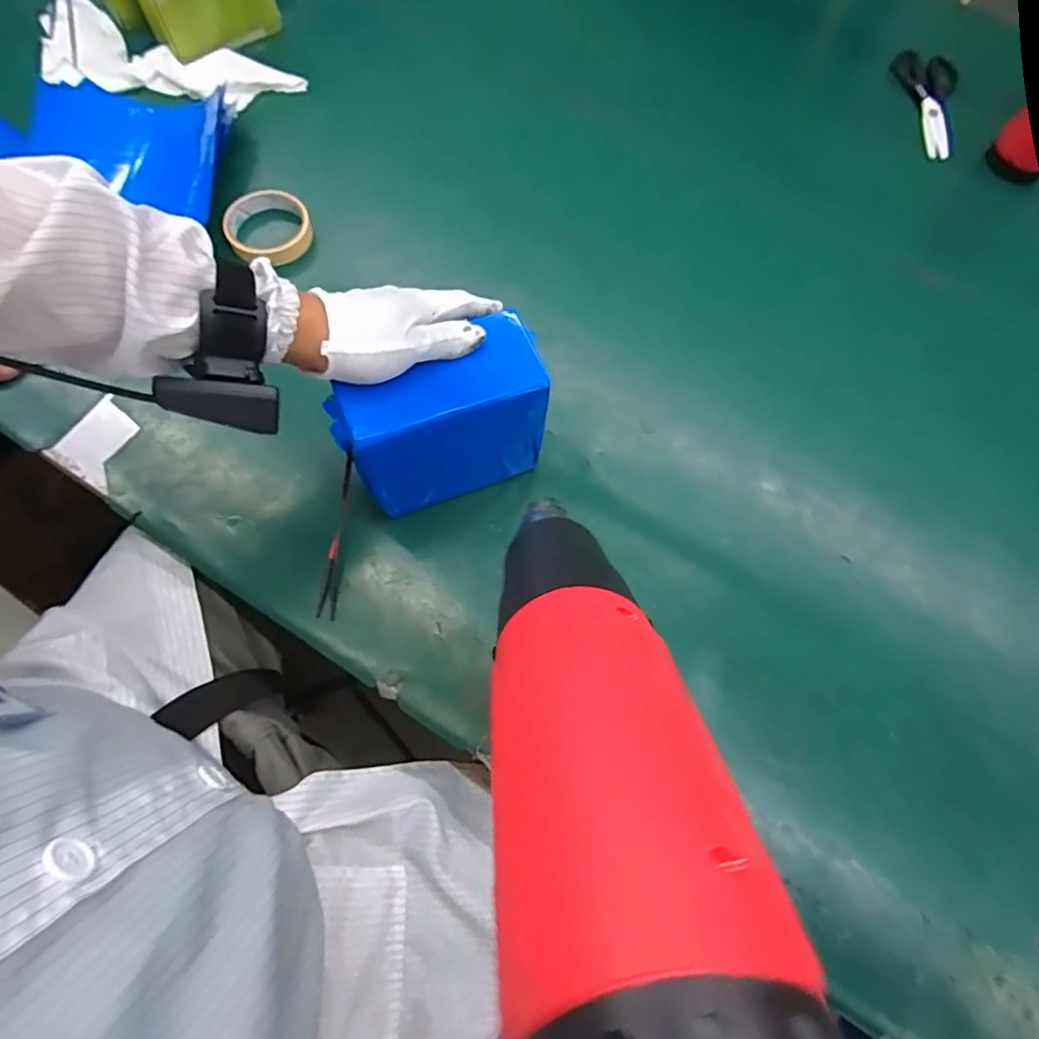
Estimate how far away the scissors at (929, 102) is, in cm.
73.3
